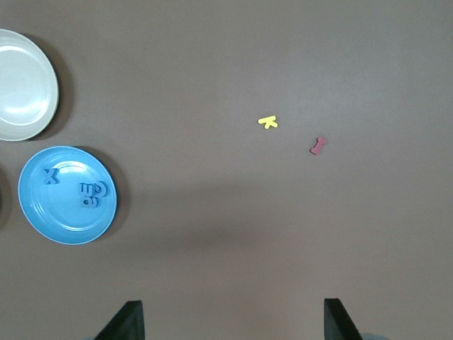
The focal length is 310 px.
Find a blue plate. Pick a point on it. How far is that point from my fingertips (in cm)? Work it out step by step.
Where the fingertips would meet: at (234, 303), depth ≈ 16.4 cm
Blue plate: at (66, 189), depth ≈ 61.7 cm
Ahead = object depth - fingertip depth = 61.7 - 16.4 = 45.3 cm
Right of the fingertips ≈ -37.3 cm
Down from the fingertips ≈ -6.3 cm
Distance = sqrt(ahead^2 + right^2 + down^2) = sqrt(45.3^2 + (-37.3)^2 + (-6.3)^2) = 59.0 cm
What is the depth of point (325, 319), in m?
0.145
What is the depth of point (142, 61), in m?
0.574
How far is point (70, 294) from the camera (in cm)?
66.8
